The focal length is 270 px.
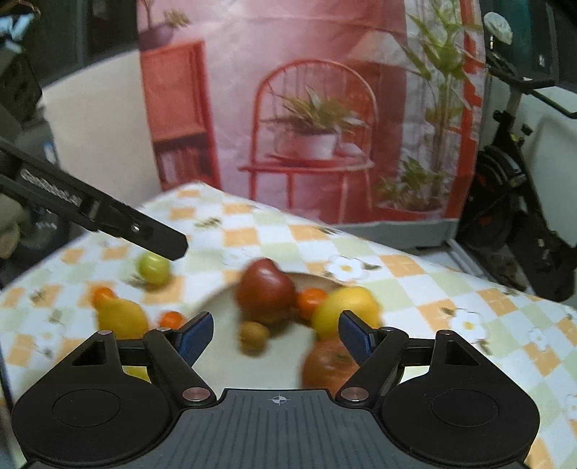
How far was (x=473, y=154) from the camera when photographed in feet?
2.747

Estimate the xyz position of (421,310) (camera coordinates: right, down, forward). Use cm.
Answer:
(17.0, 6.9, 27.9)

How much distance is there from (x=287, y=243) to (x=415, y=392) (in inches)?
14.12

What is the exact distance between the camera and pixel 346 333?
11.7cm

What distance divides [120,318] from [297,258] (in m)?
0.240

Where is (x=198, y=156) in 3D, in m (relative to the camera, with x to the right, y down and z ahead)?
(-0.246, -0.302, 0.789)

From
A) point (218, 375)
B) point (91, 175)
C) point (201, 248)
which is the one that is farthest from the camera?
point (91, 175)

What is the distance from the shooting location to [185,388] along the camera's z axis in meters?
0.060

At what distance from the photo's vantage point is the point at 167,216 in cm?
50.0

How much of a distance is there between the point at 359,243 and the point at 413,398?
0.368 metres

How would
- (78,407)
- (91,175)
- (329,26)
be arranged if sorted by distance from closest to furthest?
1. (78,407)
2. (329,26)
3. (91,175)

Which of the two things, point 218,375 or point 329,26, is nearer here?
point 218,375

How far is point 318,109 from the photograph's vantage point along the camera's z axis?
0.744 m

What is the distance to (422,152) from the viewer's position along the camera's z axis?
2.773 feet

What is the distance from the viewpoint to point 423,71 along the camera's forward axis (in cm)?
66.6

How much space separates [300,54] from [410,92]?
1.295 feet

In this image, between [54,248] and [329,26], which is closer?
[329,26]

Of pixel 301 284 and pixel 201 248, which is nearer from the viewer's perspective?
pixel 301 284

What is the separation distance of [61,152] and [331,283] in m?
1.383

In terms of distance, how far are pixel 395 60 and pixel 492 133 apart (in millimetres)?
582

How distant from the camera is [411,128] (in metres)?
0.794

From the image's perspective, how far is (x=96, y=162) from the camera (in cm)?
101.1

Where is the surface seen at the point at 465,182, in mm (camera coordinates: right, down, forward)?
(802, -299, 909)
